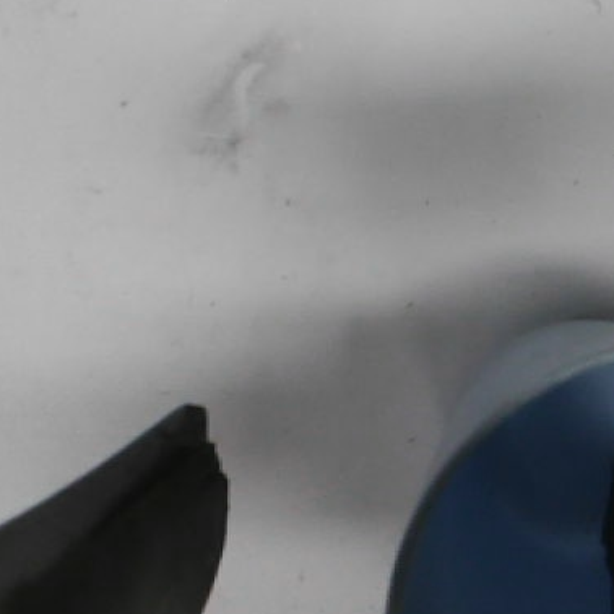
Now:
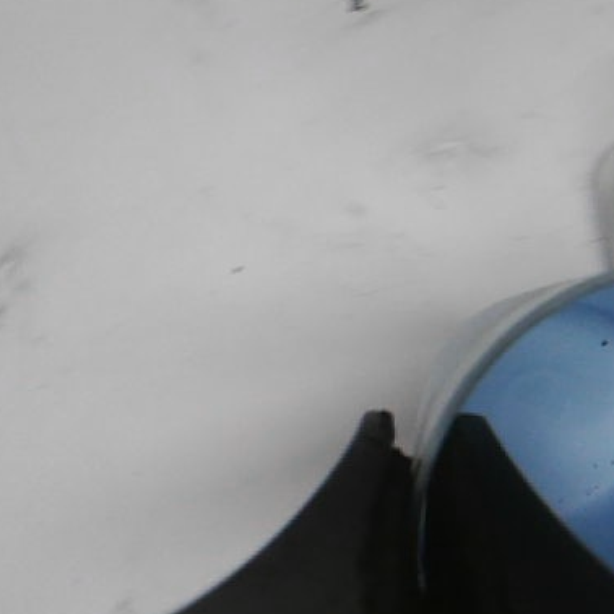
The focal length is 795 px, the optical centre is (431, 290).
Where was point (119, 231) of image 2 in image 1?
[448, 49]
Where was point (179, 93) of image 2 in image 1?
out of view
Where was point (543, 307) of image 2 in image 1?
moved
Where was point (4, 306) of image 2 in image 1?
[247, 136]
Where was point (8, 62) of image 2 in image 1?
out of view
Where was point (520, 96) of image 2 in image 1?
out of view
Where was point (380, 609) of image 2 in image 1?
on the gripper
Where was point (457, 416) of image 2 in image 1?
on the gripper
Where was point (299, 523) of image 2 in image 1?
on the gripper
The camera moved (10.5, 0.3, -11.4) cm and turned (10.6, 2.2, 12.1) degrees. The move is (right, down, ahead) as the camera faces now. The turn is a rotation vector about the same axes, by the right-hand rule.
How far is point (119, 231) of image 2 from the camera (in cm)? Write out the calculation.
In image 1: (448, 49)
Lens distortion: small
With the camera's turn undone = (448, 49) rotated by (-10.6, -2.2, -12.1) degrees = (384, 206)
Shift in x = 384 - 119 = 265 px
Pixels from centre = 384 - 431 = -47 px
Depth = (focal length * move right - pixels from centre * move ahead) / shift = (795 * 10.5 - (-47) * (-11.4)) / 265 = (8347.5 - 535.8) / 265 = 7811.7 / 265 = 29.5 cm
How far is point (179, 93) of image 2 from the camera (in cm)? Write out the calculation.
In image 1: out of view, so can't triangulate
Depth by eye: about 30.3 cm
